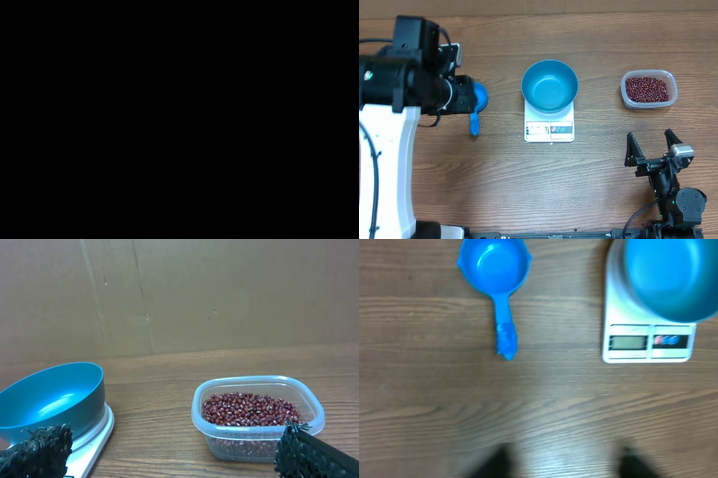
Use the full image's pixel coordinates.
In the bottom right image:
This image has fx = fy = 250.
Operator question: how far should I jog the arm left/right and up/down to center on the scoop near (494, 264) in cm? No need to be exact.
left: 11 cm; up: 5 cm

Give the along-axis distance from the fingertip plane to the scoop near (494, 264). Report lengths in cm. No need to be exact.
~32 cm

